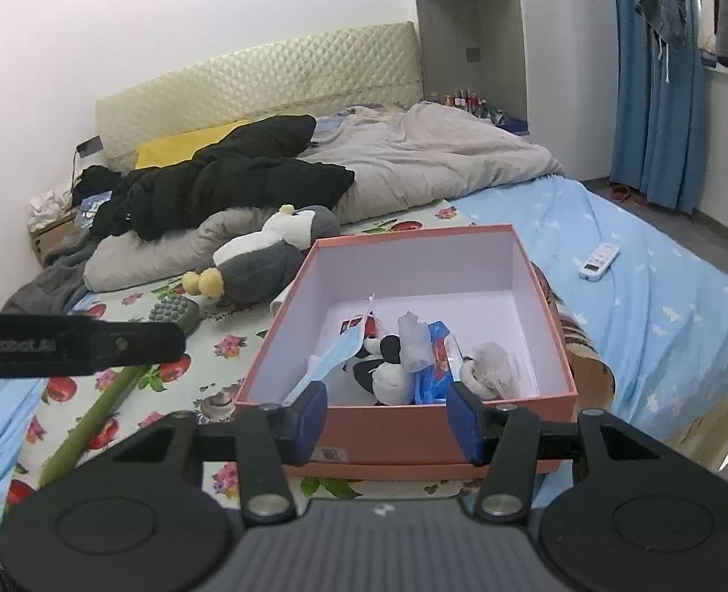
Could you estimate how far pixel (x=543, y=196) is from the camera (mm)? 902
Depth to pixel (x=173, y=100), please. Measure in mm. 1744
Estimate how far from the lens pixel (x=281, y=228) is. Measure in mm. 730
